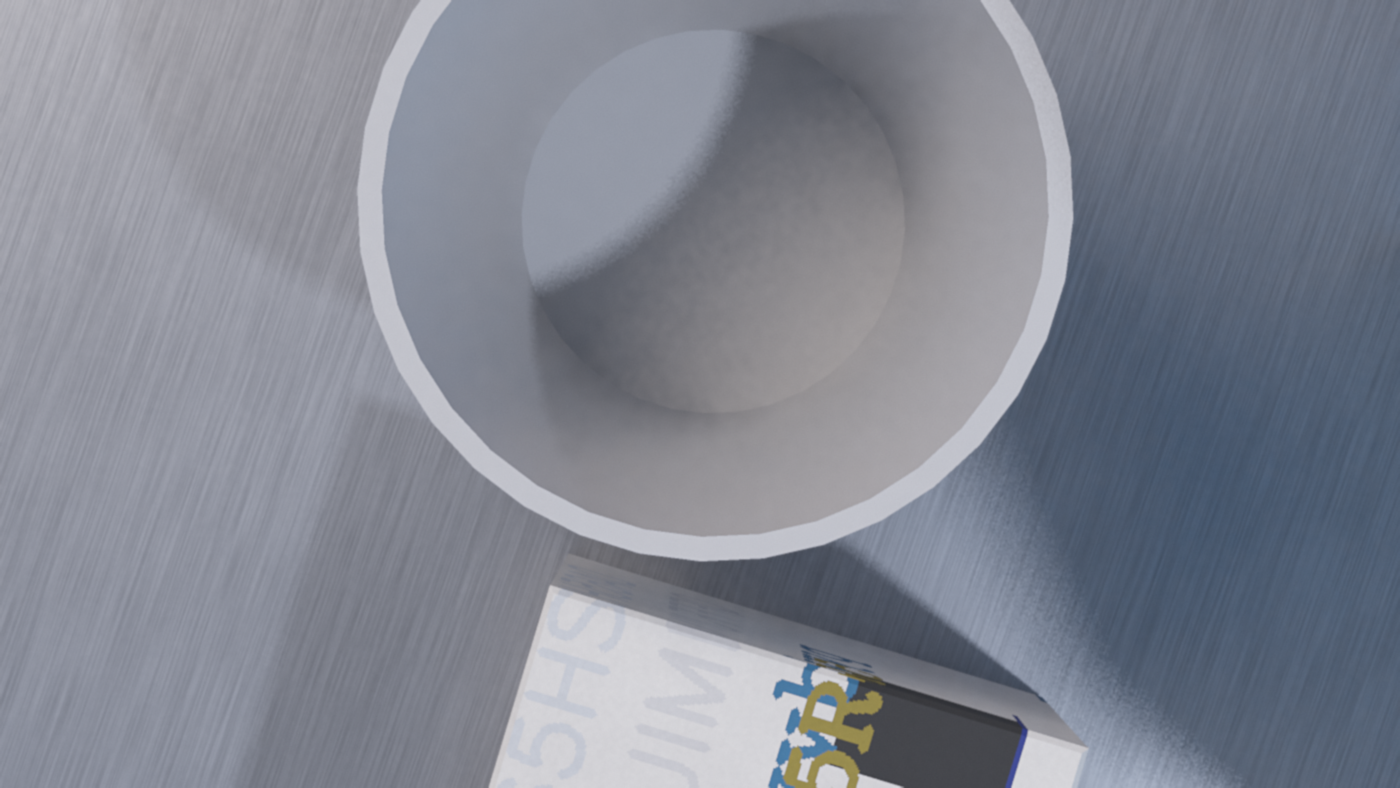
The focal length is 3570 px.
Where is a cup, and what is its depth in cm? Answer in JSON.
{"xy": [715, 253], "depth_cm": 52.3}
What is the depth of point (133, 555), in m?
0.528
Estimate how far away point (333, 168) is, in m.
0.526
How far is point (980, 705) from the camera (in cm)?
47.9
